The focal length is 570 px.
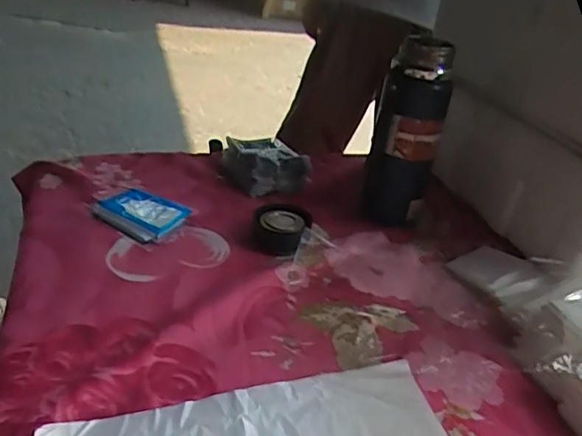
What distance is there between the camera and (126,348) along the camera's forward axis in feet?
1.579

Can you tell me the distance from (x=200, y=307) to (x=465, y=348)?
0.251 metres

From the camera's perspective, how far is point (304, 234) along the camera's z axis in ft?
2.014

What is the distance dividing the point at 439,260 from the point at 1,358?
1.463 feet

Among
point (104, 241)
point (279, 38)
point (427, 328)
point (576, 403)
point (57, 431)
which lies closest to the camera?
point (57, 431)

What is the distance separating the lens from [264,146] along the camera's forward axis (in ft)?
2.366

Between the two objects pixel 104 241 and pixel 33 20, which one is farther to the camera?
pixel 33 20

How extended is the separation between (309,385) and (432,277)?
0.705 ft

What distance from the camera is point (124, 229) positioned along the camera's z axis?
62.1 centimetres

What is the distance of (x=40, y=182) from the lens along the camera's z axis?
0.691 metres

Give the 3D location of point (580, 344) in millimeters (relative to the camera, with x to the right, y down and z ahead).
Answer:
(256, 112, 500)

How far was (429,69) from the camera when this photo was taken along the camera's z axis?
606 millimetres

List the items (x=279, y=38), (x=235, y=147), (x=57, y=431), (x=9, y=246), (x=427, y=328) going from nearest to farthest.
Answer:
(x=57, y=431) → (x=427, y=328) → (x=235, y=147) → (x=9, y=246) → (x=279, y=38)

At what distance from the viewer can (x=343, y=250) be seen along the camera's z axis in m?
0.640

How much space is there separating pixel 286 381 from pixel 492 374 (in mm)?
189

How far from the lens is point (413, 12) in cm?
106.4

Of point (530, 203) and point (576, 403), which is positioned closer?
point (576, 403)

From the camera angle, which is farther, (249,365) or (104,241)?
(104,241)

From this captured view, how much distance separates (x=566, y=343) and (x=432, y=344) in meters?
0.116

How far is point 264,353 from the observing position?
498 millimetres

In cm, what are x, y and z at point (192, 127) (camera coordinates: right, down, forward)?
(-32.4, -30.0, 186.2)

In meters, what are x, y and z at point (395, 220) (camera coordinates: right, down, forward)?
(0.128, 0.003, 0.693)

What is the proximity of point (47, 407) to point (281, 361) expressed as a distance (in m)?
0.188
